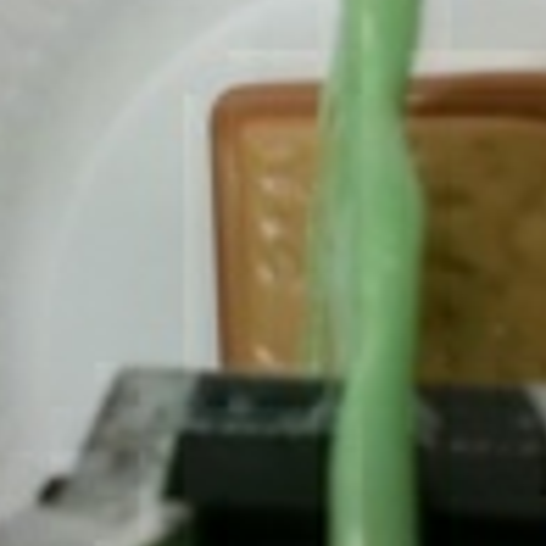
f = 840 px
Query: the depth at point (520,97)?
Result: 9 cm
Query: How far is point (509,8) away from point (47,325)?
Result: 10 cm
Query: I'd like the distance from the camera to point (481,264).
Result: 10 cm
